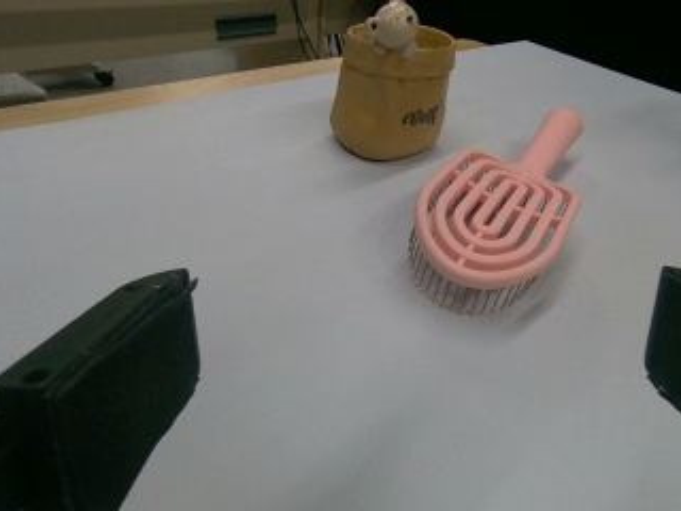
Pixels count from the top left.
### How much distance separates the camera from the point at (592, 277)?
9.6 in, roughly.

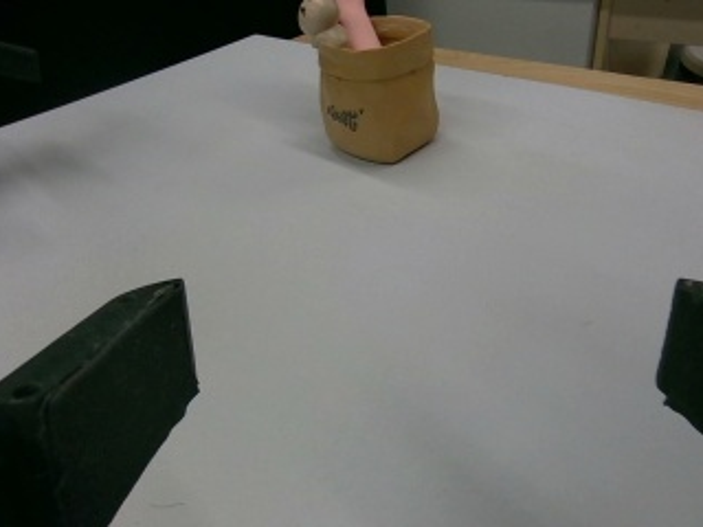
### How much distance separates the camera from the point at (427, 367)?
7.6 in, roughly.

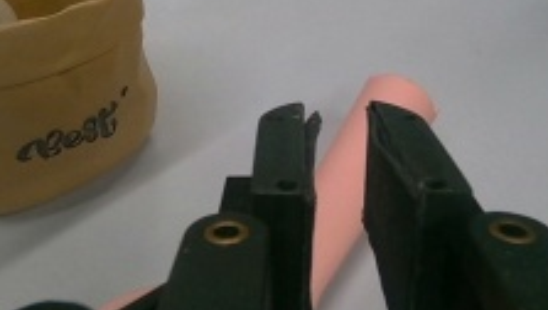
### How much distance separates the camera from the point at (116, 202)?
7.7 in, roughly.

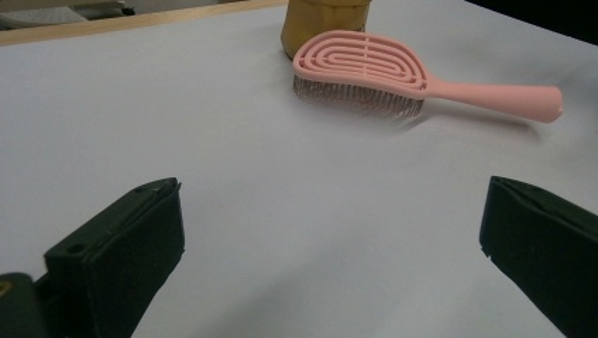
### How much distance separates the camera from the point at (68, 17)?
58.7 in, roughly.

